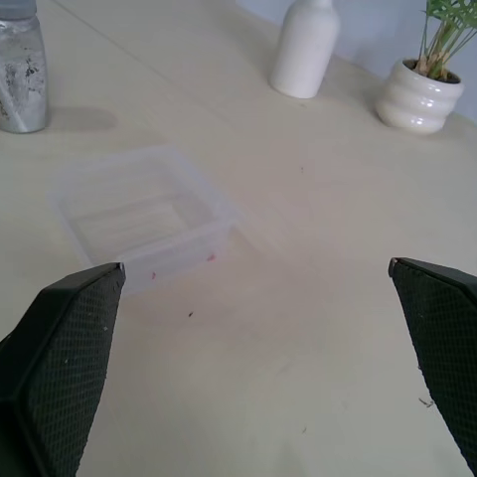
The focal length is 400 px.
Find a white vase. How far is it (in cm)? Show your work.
Pixel: (415, 103)
Opposite edges: (384, 89), (452, 109)
Span in the image = √((452 − 384)² + (109 − 89)²) = 71 px
True span ≈ 9.4 cm
Distance = focal length × true span ÷ span in the image = 400 × 9.4 ÷ 71 = 53.0 cm
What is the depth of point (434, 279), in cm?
8.3
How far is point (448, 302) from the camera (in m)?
0.077
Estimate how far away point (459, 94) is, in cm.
52.8
